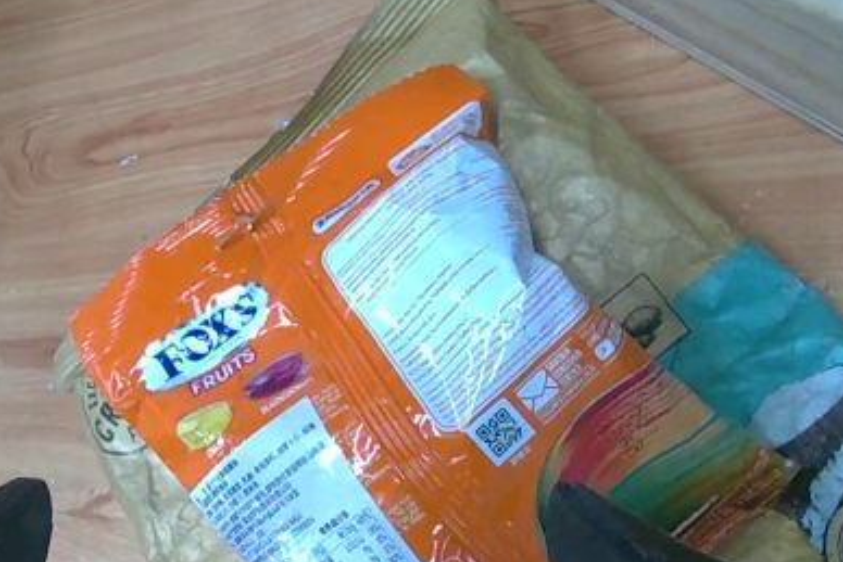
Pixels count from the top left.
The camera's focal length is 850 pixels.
The left/right gap between the gripper fingers and the orange packet at (337,419) measures 8 mm right.
Relative to the jaws, the side-to-side position of the tan packet at (776,328) is 123 mm right.
